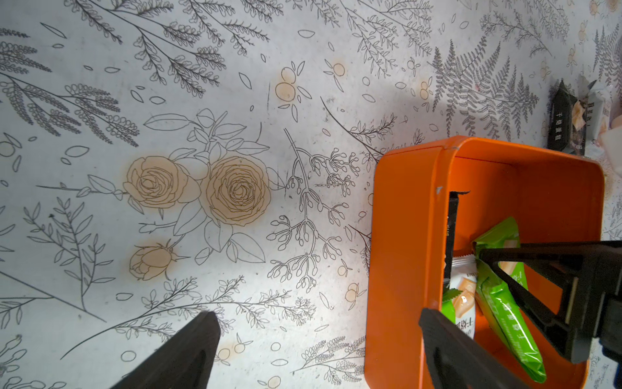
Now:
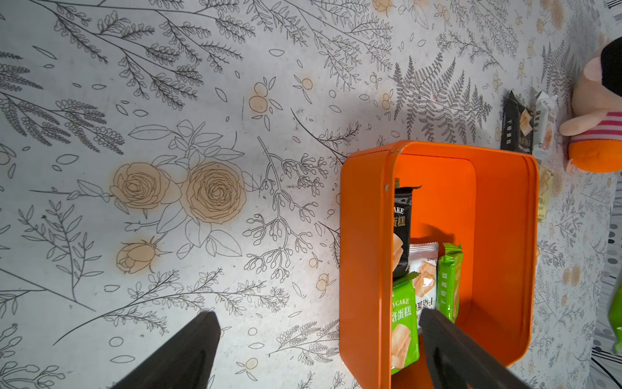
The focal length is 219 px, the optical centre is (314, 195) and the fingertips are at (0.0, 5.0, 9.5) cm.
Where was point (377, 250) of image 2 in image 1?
[423, 257]
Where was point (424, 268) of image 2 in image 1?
[463, 285]
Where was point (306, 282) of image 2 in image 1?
[334, 292]
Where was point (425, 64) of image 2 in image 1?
[467, 49]
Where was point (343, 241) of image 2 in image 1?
[375, 246]
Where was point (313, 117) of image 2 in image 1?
[345, 107]
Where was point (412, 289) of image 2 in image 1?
[452, 309]
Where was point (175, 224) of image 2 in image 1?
[193, 226]
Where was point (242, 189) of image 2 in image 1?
[266, 188]
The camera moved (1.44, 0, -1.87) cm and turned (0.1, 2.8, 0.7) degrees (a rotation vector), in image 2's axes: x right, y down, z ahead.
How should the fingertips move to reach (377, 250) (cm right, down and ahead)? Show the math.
Same point in image 1: (423, 257)
Lens distortion: small
Corrected for the turn = (423, 257) rotated by (-0.1, -2.8, -0.7) degrees = (411, 255)
Shift in x = 411 - 377 = 34 px
Pixels from centre = 411 - 314 = 97 px
Depth = (focal length * move right - pixels from centre * move ahead) / shift = (219 * 1.44 - 97 * (-1.87)) / 34 = (315.36 - (-181.39)) / 34 = 496.75 / 34 = 14.6 cm
Right of the camera ≈ 4.2 cm
Down from the camera ≈ 3.4 cm
Offset = (right, down, depth) - fingertips = (4.2, 3.4, 14.6) - (0.0, 5.0, 9.5) = (4.2, -1.6, 5.1) cm
Would closing now pinch that exact spot? no
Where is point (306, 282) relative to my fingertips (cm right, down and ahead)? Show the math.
Same point in image 1: (334, 292)
Lens distortion: small
Corrected for the turn = (334, 292) rotated by (-0.1, -2.8, -0.7) degrees = (324, 292)
Shift in x = 324 - 306 = 18 px
Pixels from centre = 324 - 314 = 10 px
Depth = (focal length * move right - pixels from centre * move ahead) / shift = (219 * 1.44 - 10 * (-1.87)) / 18 = (315.36 - (-18.7)) / 18 = 334.06 / 18 = 18.6 cm
Right of the camera ≈ -0.7 cm
Down from the camera ≈ 6.9 cm
Offset = (right, down, depth) - fingertips = (-0.7, 6.9, 18.6) - (0.0, 5.0, 9.5) = (-0.7, 1.9, 9.1) cm
Would closing now pinch that exact spot? no
